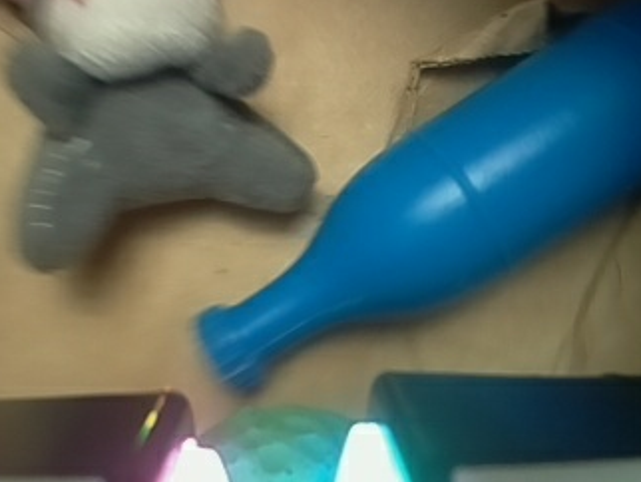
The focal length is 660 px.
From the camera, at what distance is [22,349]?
6.12 inches

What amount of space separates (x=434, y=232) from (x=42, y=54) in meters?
0.083

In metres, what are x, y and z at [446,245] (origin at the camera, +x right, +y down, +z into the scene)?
(0.024, 0.001, 0.129)

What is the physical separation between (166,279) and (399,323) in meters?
0.056

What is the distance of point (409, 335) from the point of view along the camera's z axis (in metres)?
0.156

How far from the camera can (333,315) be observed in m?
0.136

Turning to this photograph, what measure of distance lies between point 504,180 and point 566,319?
0.047 meters

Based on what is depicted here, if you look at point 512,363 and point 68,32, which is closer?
point 68,32

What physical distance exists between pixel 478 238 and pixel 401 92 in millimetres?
50

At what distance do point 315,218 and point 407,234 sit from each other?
40mm

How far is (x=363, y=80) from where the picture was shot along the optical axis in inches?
6.43

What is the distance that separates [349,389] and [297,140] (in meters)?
0.060

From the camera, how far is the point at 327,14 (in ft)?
0.538

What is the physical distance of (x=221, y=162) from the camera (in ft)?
0.450

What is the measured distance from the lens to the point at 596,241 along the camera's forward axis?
0.523 ft

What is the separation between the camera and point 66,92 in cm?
12.2

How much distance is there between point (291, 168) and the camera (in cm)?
14.2

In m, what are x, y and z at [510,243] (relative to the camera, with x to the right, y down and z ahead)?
(0.037, 0.001, 0.133)

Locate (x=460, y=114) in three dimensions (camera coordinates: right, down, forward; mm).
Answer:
(28, -25, 135)
